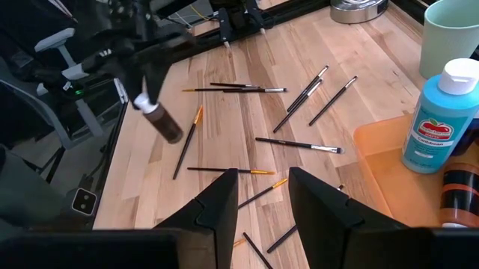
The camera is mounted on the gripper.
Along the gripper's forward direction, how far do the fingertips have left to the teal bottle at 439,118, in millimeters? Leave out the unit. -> 140
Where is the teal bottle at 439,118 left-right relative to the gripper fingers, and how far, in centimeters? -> 18.7 to the right
